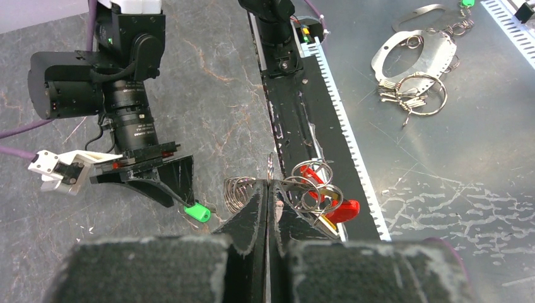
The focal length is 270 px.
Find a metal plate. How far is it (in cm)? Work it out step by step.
Position in the image: (439, 50)
Edge pixels: (372, 60), (455, 50)
Size in pixels = sqrt((455 - 372)**2 + (60 - 50)**2) = 84 px
Actual size ~ 14.7 cm
Depth = focal length * actual size / size in pixels = 270 * 14.7 / 84 = 47.2 cm
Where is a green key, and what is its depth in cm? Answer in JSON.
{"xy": [199, 213], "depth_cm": 43.0}
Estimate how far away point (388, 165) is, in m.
0.43
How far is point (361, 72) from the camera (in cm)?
51.3
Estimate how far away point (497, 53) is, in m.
0.49
